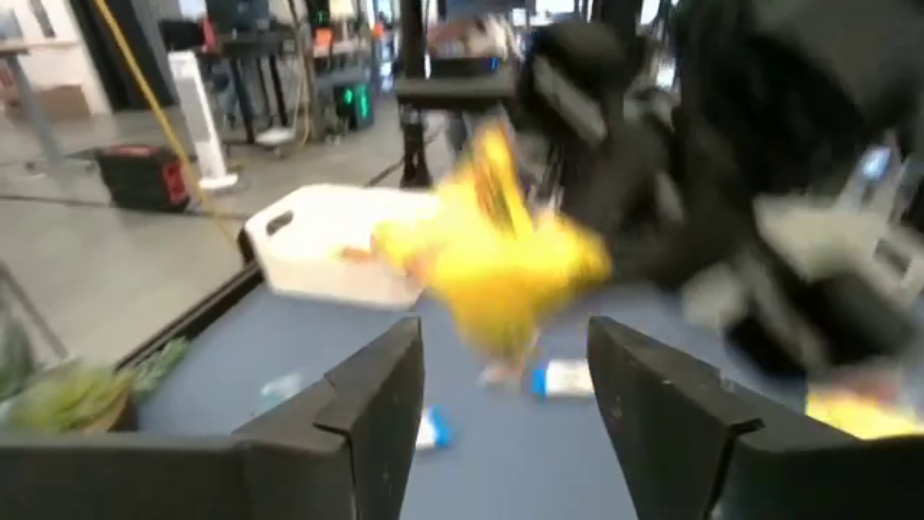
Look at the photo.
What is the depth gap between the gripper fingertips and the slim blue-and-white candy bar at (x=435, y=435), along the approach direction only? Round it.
Roughly 17 centimetres.
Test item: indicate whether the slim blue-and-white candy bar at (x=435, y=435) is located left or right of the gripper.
Should be left.
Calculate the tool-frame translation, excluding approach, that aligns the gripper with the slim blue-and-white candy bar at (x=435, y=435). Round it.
It's 3 centimetres to the left and 17 centimetres down.
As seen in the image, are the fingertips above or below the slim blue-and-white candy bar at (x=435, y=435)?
In the image, the fingertips are above the slim blue-and-white candy bar at (x=435, y=435).
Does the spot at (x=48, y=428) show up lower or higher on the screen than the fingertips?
In the image, the spot at (x=48, y=428) appears lower than the fingertips.
